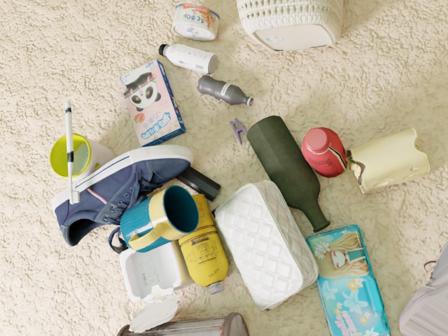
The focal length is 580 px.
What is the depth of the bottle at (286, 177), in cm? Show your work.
Endpoints: (259, 120), (324, 228)
Physical size ≈ 21.4 cm
Size in pixels = √((324 - 259)² + (228 - 120)²) = 126 px
Depth = focal length × physical size / size in pixels = 580 × 21.4 / 126 = 98.5 cm
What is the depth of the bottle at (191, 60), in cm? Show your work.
Endpoints: (158, 49), (217, 66)
Physical size ≈ 11.6 cm
Size in pixels = √((217 - 158)² + (66 - 49)²) = 61 px
Depth = focal length × physical size / size in pixels = 580 × 11.6 / 61 = 110.3 cm
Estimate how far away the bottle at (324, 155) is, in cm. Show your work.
Endpoints: (325, 127), (325, 177)
Physical size ≈ 8.0 cm
Size in pixels = 177 - 127 = 50 px
Depth = focal length × physical size / size in pixels = 580 × 8.0 / 50 = 92.8 cm
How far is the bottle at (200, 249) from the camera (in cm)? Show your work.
Endpoints: (192, 196), (222, 281)
Physical size ≈ 15.5 cm
Size in pixels = √((222 - 192)² + (281 - 196)²) = 90 px
Depth = focal length × physical size / size in pixels = 580 × 15.5 / 90 = 99.9 cm
